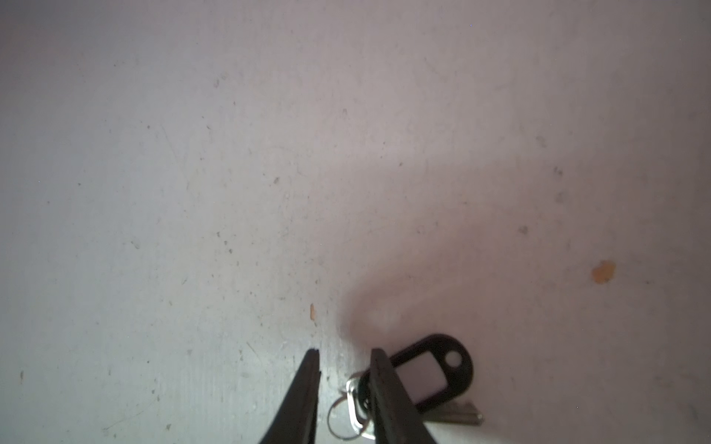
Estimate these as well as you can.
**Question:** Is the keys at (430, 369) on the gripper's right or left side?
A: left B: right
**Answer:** B

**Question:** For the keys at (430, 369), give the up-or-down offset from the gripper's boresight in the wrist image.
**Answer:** down: 0.8 centimeters

